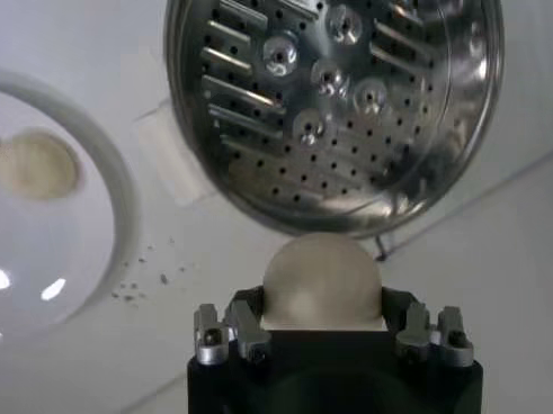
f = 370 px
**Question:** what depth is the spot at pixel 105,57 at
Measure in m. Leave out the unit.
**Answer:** 0.456

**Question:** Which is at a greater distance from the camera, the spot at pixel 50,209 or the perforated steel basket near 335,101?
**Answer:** spot at pixel 50,209

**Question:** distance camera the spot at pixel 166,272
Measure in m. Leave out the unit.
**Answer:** 0.548

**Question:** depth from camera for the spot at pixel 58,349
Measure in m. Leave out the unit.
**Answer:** 0.555

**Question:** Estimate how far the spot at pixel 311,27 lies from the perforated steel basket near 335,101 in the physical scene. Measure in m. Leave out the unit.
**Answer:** 0.073

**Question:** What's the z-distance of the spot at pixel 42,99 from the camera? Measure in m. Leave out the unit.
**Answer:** 0.458

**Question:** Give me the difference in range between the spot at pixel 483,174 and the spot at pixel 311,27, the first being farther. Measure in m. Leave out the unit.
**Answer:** 0.239

